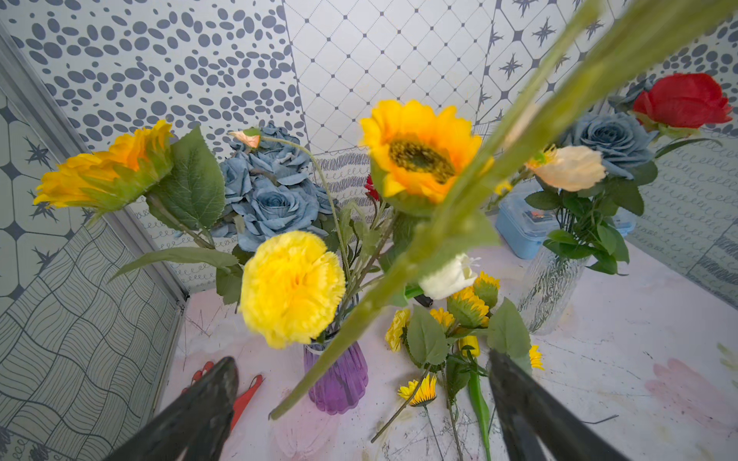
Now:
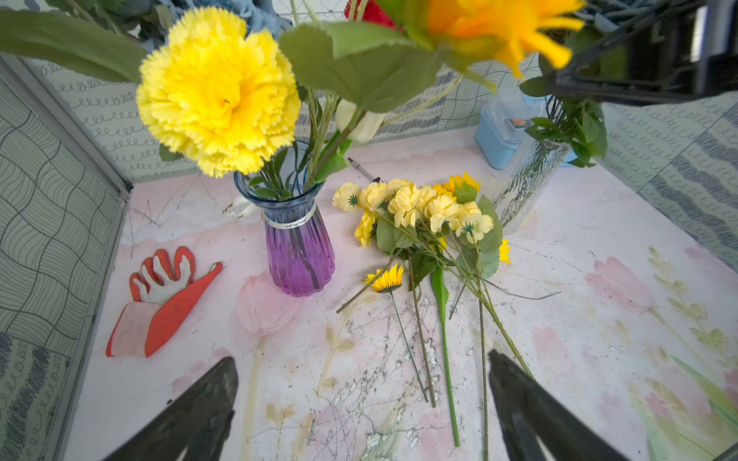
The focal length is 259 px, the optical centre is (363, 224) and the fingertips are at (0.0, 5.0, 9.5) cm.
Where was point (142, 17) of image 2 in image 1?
[224, 219]
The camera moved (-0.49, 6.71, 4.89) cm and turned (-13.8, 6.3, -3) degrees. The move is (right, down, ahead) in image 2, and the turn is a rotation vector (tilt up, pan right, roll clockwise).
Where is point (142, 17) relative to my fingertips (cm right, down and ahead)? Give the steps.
In image 1: (224, 219)
Lens distortion: small, but non-square pixels can throw off triangulation
Depth by eye ≈ 18.2 cm
Right of the camera ≈ -15.6 cm
Down from the camera ≈ -13.7 cm
Offset = (right, down, depth) − fingertips = (-15.6, -13.7, 18.2) − (0.0, 5.0, 9.5) = (-15.6, -18.7, 8.7) cm
Between the fingers? no
